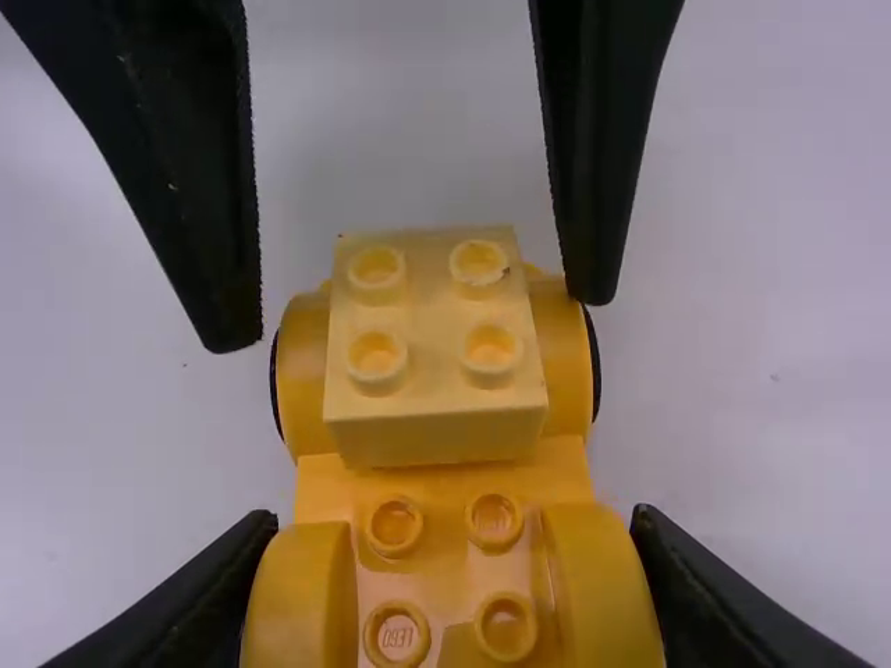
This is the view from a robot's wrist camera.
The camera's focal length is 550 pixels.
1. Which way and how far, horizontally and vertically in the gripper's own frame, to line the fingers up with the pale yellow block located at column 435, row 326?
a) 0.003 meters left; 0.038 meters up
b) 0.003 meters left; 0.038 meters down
a)
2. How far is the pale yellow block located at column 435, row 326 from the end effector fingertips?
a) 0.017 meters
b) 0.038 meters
b)
